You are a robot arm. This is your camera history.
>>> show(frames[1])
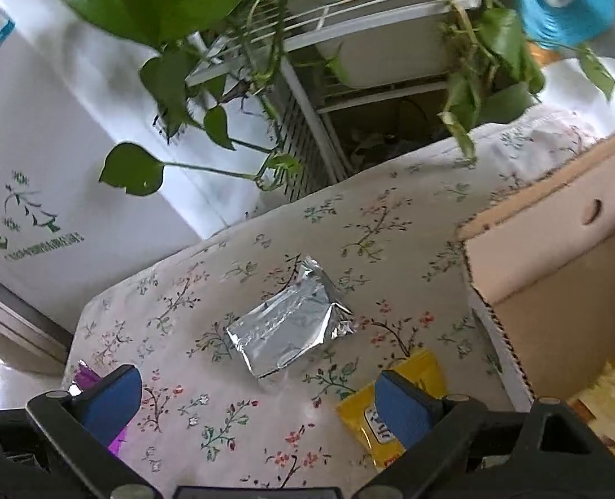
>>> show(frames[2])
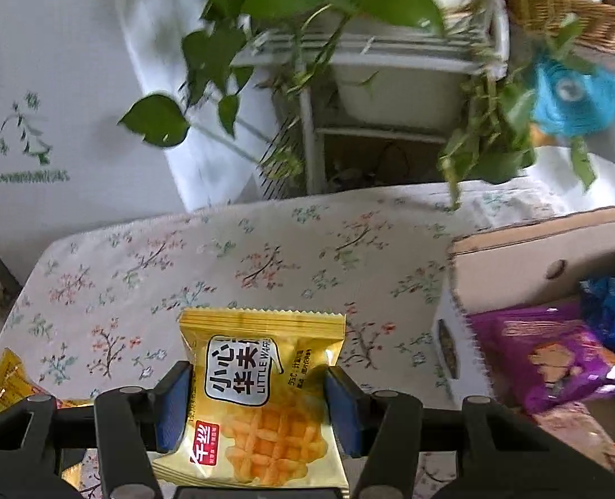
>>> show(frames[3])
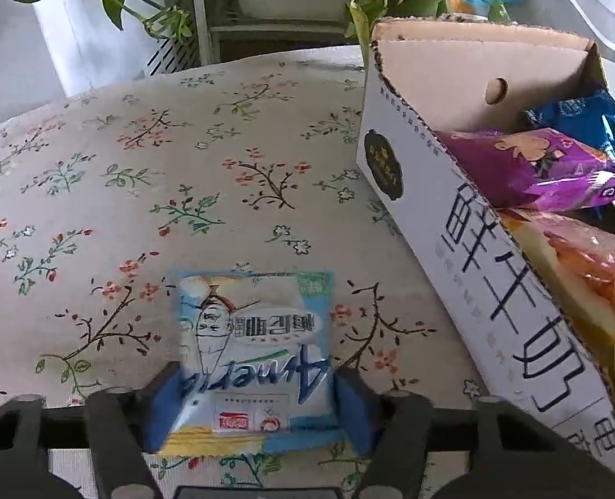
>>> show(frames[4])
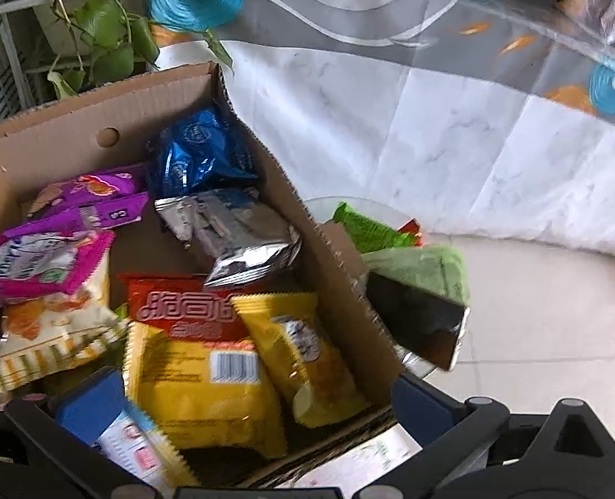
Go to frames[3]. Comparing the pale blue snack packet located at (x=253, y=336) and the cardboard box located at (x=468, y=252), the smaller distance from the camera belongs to the pale blue snack packet.
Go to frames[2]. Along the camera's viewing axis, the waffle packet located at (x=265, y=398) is 5.0 inches out.
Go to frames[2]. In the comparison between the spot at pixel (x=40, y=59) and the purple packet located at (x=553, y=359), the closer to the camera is the purple packet located at (x=553, y=359).
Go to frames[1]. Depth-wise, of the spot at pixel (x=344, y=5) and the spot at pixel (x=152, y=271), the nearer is the spot at pixel (x=344, y=5).
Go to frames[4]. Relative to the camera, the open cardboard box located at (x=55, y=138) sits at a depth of 10.8 inches.
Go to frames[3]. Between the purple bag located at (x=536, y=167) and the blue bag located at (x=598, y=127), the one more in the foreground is the purple bag.
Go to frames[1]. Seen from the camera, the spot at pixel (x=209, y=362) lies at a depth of 12.5 inches.
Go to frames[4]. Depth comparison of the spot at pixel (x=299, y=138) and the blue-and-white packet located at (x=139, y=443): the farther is the spot at pixel (x=299, y=138).
